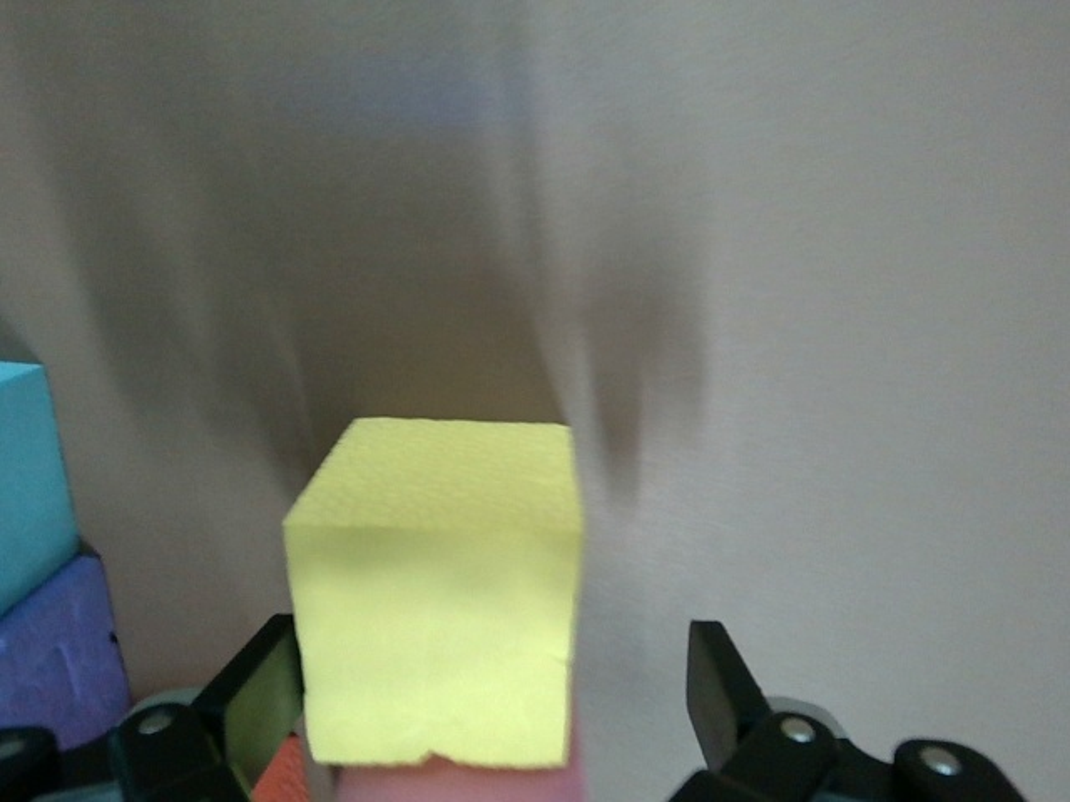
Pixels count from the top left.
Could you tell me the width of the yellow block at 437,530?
56 mm, roughly.
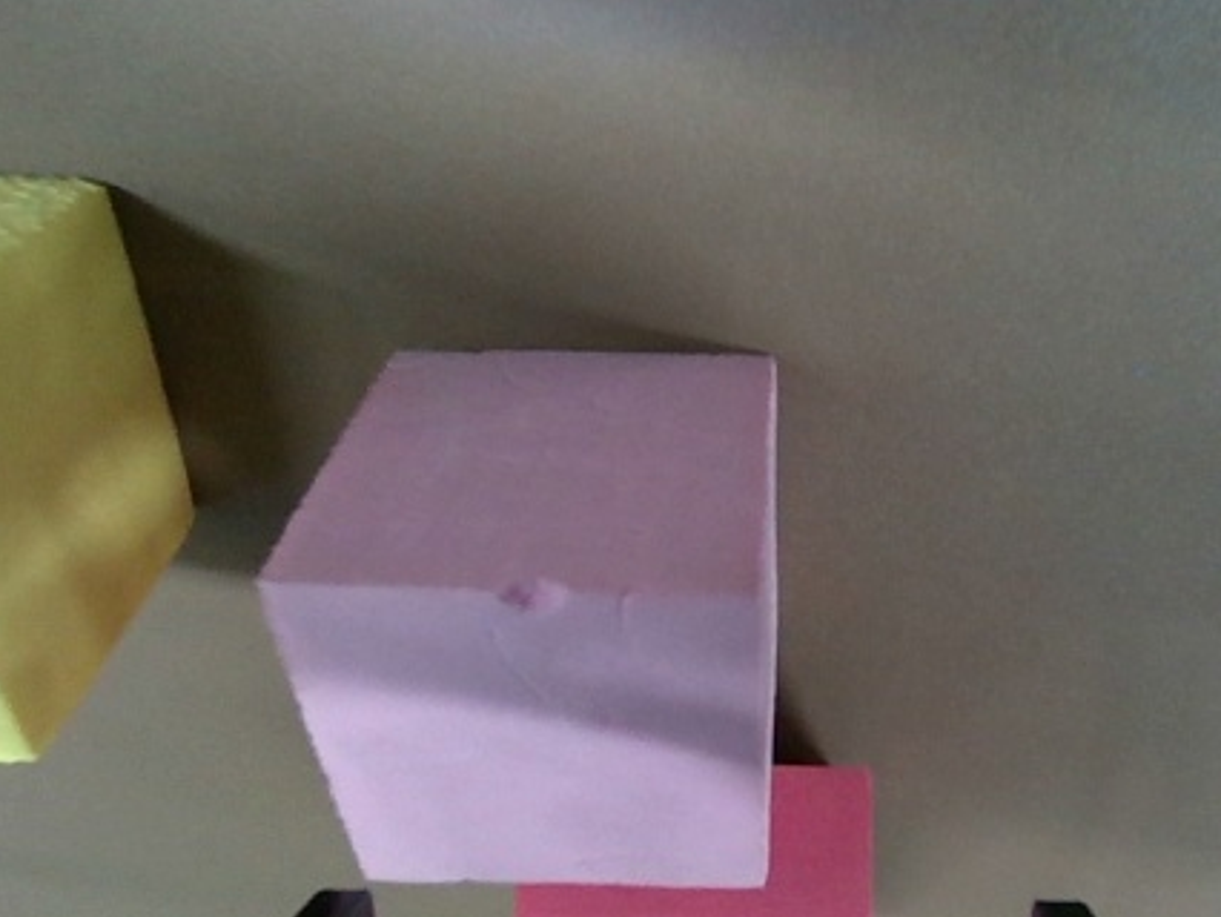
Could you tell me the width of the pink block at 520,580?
63 mm, roughly.
